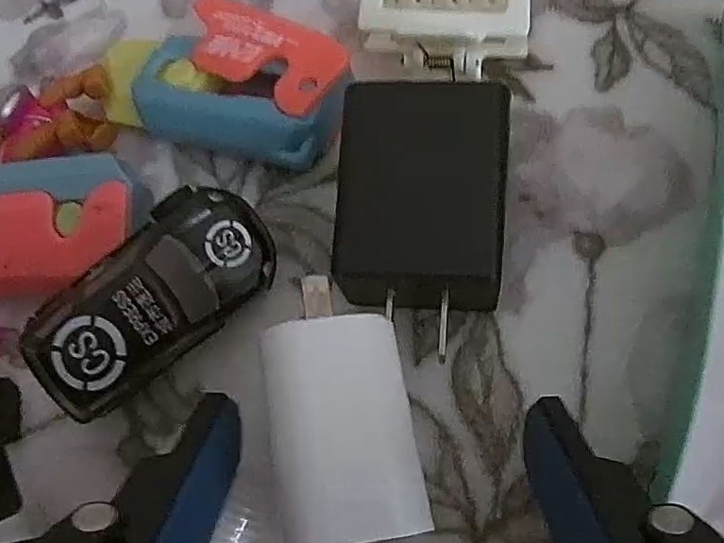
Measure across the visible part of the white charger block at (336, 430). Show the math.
Physical span ≈ 2.5 cm
Opposite edges: (270, 441), (410, 419)
Span in the image = √((410 − 270)² + (441 − 419)²) = 142 px
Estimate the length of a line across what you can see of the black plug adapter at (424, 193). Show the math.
Physical span ≈ 3.8 cm
Opposite edges: (338, 188), (504, 198)
Span in the image = √((504 − 338)² + (198 − 188)²) = 166 px
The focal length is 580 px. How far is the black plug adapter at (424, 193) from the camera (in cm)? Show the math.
Distance = focal length × physical span ÷ span in the image = 580 × 3.8 ÷ 166 = 13.3 cm
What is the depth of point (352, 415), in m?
0.096
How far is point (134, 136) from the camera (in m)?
0.186
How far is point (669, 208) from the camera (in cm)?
14.7
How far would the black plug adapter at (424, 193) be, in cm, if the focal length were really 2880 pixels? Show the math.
Distance = focal length × physical span ÷ span in the image = 2880 × 3.8 ÷ 166 = 65.9 cm
